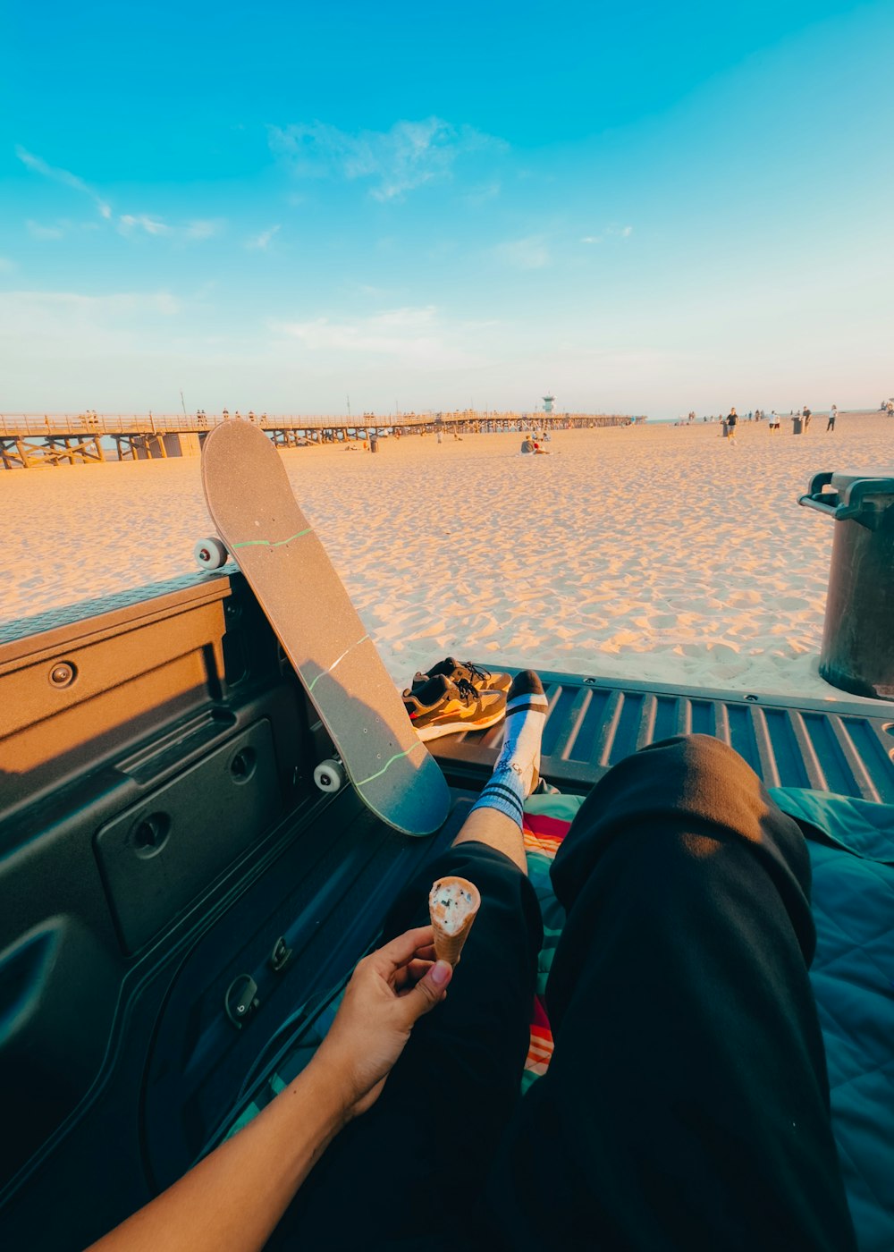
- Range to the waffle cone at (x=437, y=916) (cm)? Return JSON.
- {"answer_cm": 61.6}
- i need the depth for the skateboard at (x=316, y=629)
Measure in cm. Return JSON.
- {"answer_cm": 115.7}
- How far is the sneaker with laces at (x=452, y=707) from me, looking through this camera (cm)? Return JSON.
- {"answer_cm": 141.4}
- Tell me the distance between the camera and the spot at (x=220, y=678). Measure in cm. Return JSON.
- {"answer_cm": 103.7}
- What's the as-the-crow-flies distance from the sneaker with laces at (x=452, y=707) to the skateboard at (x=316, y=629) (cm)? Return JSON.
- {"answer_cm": 38.9}
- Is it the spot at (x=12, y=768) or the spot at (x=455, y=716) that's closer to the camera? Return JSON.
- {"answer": "spot at (x=12, y=768)"}
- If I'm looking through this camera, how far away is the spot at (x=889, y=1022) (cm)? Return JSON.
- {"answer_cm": 67.7}
